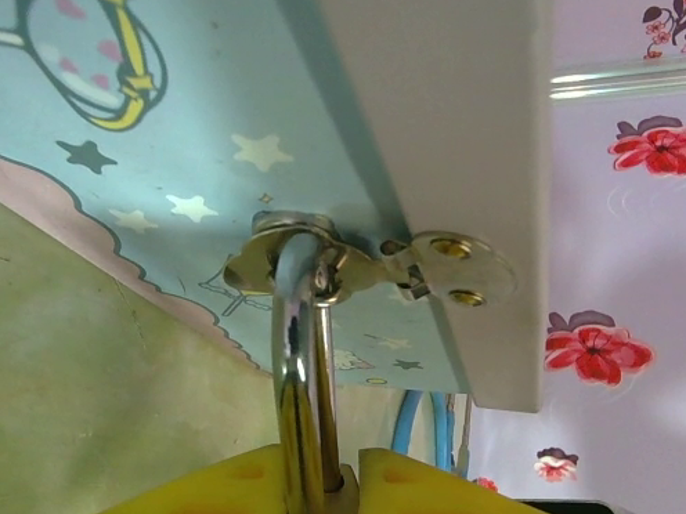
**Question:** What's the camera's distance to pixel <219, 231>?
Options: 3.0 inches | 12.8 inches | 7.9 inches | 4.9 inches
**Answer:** 3.0 inches

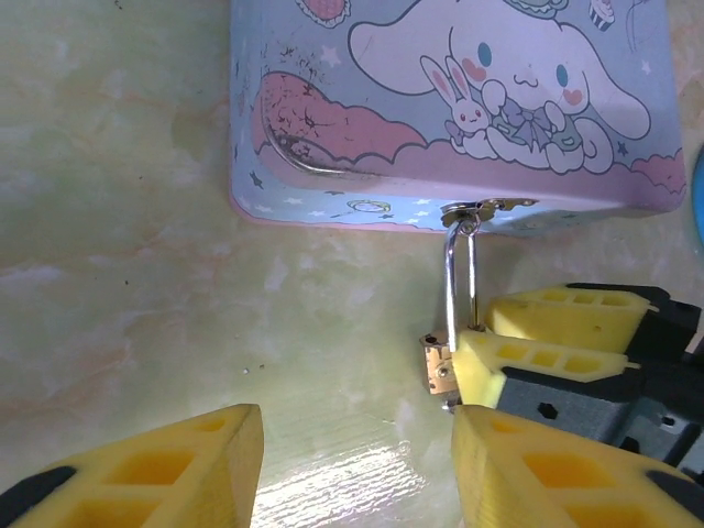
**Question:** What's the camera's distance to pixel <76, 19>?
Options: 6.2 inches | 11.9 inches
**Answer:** 6.2 inches

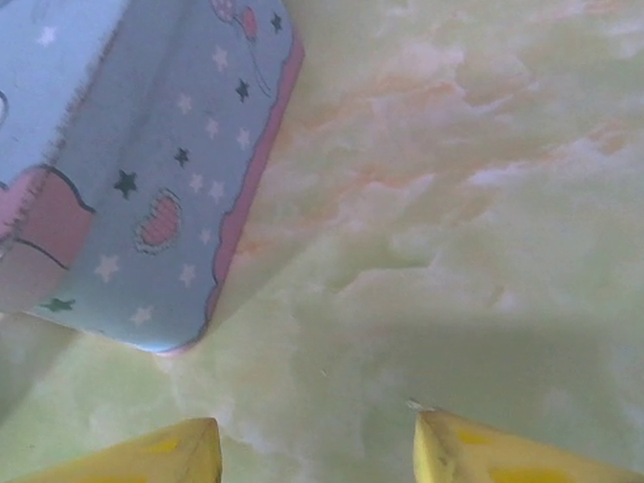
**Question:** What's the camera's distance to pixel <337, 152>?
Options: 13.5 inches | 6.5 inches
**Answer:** 6.5 inches

